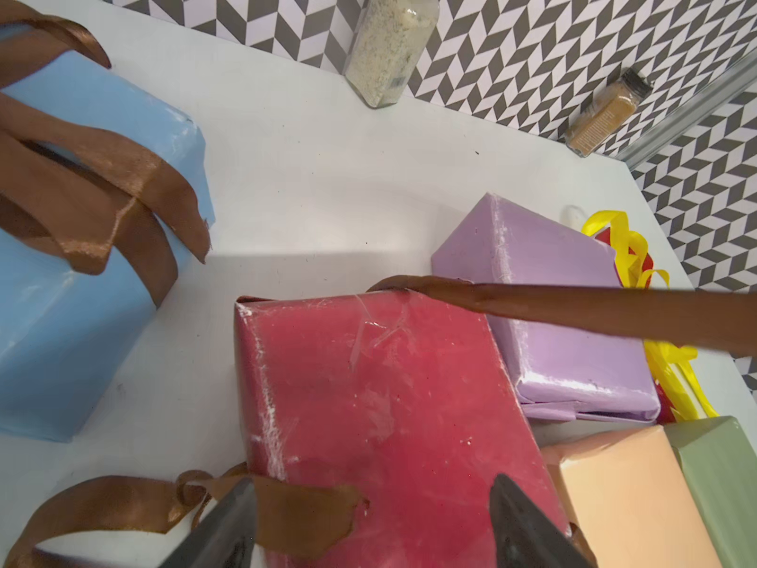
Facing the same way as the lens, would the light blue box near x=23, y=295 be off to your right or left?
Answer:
Left
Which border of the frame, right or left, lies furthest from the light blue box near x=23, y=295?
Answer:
Right
